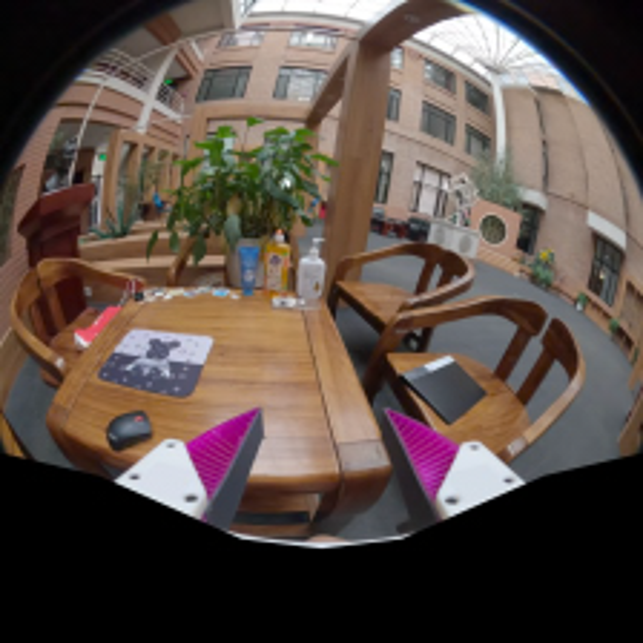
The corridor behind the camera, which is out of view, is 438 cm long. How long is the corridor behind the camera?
The corridor behind the camera is 438 cm long.
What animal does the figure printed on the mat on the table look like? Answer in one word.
Bear
Estimate the camera's range to the potted plant near 254,188. [inches] Round it.
43
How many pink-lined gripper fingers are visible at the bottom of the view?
There are two pink-lined gripper fingers.
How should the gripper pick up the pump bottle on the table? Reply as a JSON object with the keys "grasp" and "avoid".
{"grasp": "hold the body of the bottle from the sides and keep it upright", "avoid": "pressing down on the pump"}
